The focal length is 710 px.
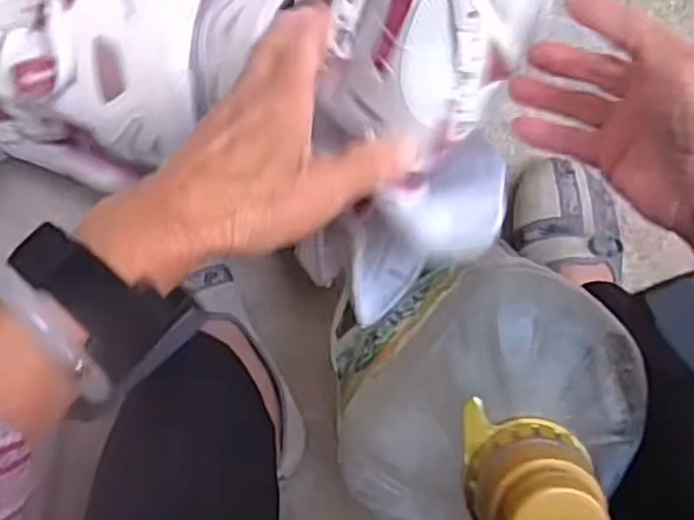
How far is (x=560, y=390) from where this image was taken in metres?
0.341

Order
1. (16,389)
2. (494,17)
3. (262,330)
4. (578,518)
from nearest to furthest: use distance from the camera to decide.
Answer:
(16,389) → (578,518) → (494,17) → (262,330)

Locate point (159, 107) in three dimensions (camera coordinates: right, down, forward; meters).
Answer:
(-0.103, -0.084, 0.383)

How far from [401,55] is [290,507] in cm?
44.1

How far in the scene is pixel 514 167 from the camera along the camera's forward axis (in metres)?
0.602

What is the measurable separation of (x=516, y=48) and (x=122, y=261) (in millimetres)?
245

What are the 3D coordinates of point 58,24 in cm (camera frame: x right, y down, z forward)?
(-15.5, -12.7, 36.9)

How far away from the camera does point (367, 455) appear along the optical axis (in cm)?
37.2

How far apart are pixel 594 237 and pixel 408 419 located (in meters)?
0.295

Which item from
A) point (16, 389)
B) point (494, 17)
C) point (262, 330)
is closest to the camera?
point (16, 389)

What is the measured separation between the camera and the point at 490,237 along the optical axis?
0.366 m

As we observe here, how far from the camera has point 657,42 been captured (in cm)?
32.2

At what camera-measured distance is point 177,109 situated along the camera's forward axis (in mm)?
383

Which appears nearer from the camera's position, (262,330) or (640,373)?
(640,373)

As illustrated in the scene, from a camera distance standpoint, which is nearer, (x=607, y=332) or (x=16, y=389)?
(x=16, y=389)

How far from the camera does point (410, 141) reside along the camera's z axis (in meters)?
0.391

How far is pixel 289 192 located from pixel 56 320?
0.102 meters

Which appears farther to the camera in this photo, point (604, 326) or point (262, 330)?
point (262, 330)

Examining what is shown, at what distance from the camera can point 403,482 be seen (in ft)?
1.173

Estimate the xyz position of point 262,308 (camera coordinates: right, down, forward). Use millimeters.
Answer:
(-77, 42, 651)

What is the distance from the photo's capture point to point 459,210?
390 millimetres

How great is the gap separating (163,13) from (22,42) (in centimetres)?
10.7

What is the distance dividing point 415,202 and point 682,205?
0.138 meters
